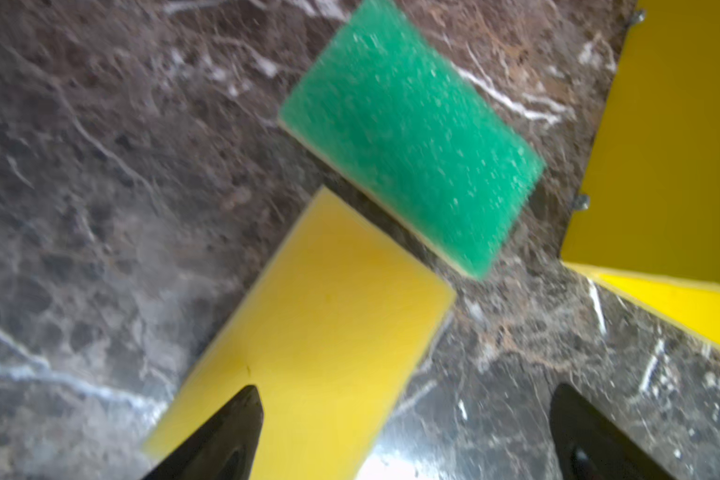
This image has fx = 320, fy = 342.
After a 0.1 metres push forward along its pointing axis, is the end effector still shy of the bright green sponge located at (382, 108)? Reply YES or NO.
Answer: NO
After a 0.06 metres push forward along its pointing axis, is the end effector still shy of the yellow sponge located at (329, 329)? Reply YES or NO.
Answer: NO
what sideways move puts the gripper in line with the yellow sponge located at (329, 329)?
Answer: Left: 1.1 inches
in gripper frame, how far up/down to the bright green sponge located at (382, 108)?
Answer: Up: 2.6 inches
